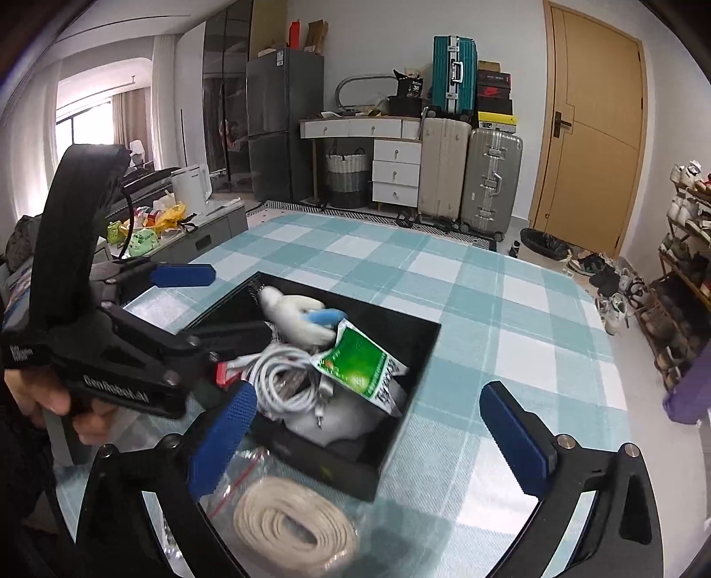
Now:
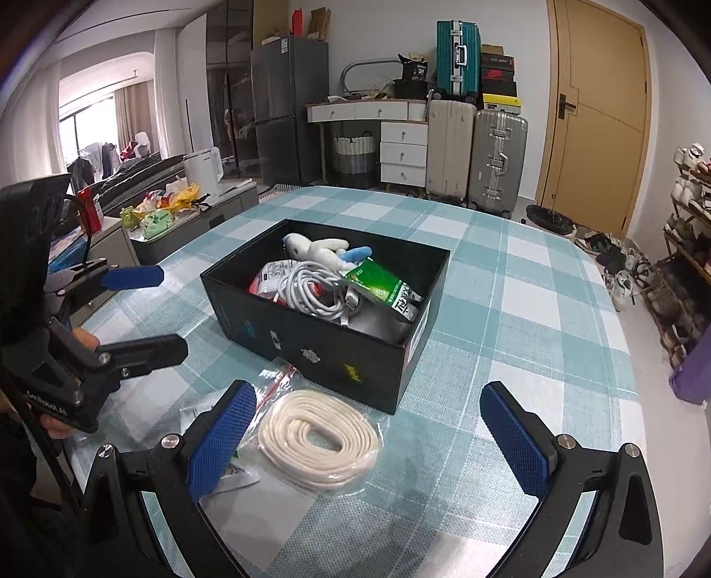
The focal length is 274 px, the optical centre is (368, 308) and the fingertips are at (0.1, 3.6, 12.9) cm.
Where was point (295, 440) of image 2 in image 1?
[269, 530]
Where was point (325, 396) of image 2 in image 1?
[300, 488]
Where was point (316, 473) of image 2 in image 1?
[291, 565]
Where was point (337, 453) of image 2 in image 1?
[312, 549]
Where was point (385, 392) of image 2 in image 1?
[362, 491]
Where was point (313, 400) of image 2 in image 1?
[287, 493]
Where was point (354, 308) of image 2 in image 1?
[328, 400]
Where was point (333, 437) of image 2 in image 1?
[308, 530]
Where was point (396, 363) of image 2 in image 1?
[370, 481]
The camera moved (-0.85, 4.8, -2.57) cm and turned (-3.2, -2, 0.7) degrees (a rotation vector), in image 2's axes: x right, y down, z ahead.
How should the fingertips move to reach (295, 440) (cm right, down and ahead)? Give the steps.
Same point in image 1: (269, 530)
Lens distortion: too large to triangulate
Depth by eye ≈ 14.9 cm
Right of the camera ≈ -4.5 cm
Down from the camera ≈ 8.1 cm
From the fingertips = (right, down, depth) - fingertips = (-4.5, 8.1, 14.9) - (0.1, 3.6, 12.9) = (-4.6, 4.5, 2.0) cm
Would closing now pinch that exact spot? no
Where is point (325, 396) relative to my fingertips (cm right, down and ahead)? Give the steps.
Same point in image 1: (300, 488)
Lens distortion: too large to triangulate
Depth by eye ≈ 17.6 cm
Right of the camera ≈ -2.9 cm
Down from the camera ≈ 5.9 cm
From the fingertips = (right, down, depth) - fingertips = (-2.9, 5.9, 17.6) - (0.1, 3.6, 12.9) = (-3.0, 2.3, 4.7) cm
Would closing now pinch that exact spot? no
